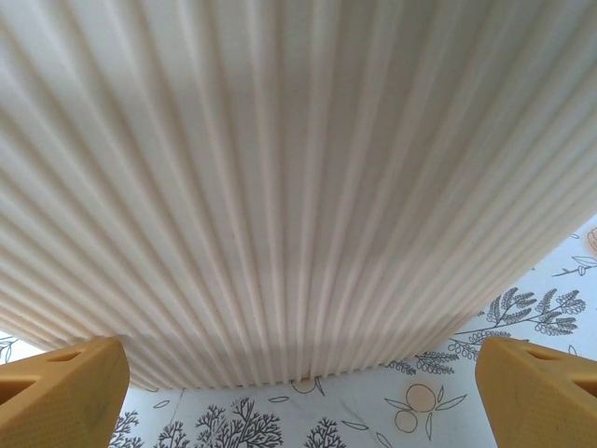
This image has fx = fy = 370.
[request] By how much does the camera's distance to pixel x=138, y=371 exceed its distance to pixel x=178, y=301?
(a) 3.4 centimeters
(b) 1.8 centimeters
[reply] a
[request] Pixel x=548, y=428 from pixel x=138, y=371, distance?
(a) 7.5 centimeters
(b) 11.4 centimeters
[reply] b
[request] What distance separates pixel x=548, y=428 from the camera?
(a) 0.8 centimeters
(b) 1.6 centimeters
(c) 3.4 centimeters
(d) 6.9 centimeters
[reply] d
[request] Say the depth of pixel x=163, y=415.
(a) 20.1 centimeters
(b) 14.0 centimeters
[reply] b
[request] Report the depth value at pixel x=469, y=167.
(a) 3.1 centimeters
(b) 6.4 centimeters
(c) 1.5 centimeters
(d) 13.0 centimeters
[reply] b
